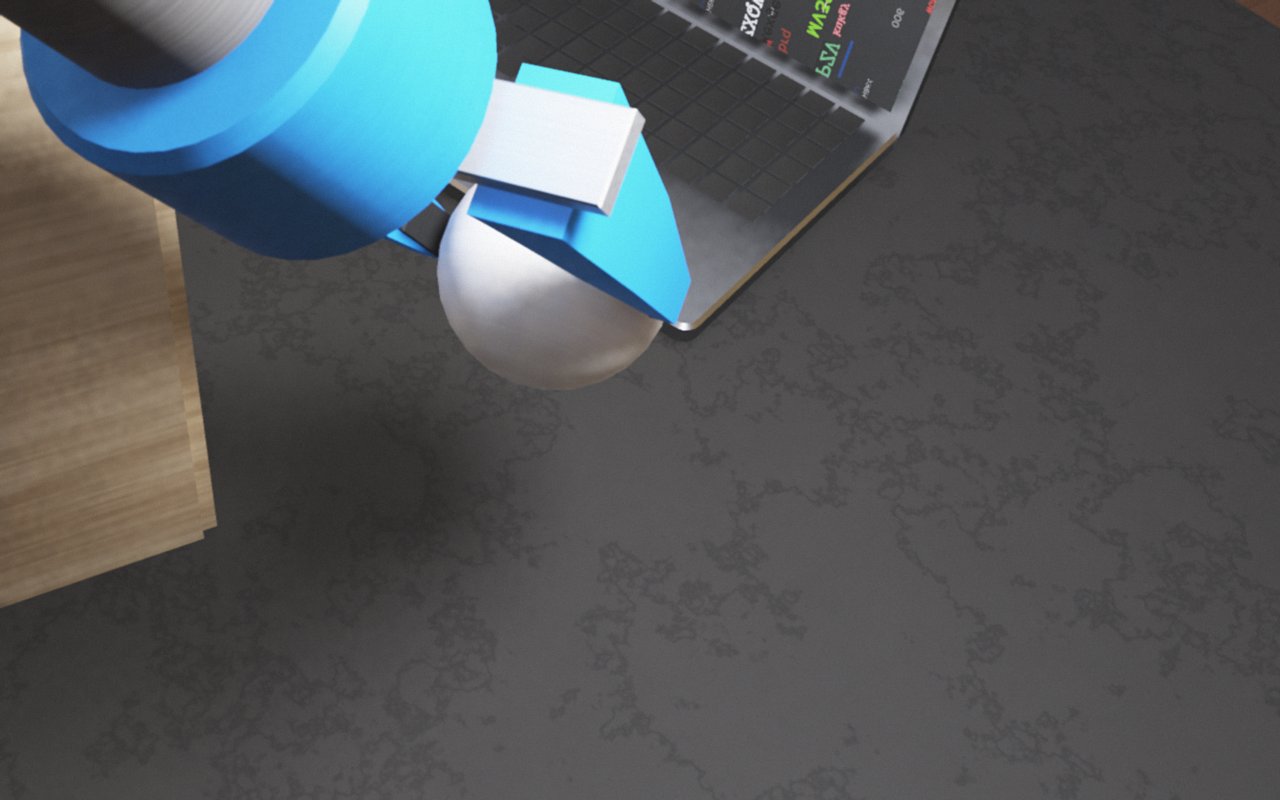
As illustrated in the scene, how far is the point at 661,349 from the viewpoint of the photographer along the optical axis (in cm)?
64.6

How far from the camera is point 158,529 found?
529 mm

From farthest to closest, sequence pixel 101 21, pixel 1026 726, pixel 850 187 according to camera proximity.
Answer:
1. pixel 850 187
2. pixel 1026 726
3. pixel 101 21

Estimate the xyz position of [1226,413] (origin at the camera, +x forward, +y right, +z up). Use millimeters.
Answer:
(673, 278, -6)

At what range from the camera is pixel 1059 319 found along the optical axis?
27.48 inches

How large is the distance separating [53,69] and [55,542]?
0.29 m

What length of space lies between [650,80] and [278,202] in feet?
1.70

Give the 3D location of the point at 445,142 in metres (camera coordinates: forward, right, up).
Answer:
(0.269, -0.037, 0.049)

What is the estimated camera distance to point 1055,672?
1.855 feet

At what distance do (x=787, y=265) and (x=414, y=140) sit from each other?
0.45 metres

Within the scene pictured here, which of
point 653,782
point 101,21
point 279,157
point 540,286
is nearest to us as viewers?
point 101,21

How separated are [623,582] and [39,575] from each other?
0.708 feet

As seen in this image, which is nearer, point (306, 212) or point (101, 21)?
point (101, 21)

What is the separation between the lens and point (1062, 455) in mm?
641

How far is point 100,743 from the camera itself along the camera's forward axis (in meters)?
0.49

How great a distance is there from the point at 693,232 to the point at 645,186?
1.217 feet

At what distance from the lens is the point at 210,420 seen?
0.58 meters

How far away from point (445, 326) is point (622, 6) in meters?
0.26

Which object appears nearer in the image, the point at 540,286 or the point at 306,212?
the point at 306,212

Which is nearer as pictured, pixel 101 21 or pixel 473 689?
pixel 101 21

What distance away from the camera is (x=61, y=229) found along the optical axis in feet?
1.33

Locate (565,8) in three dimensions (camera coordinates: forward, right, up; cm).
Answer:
(78.2, -4.1, 21.5)

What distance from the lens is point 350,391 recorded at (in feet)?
1.98
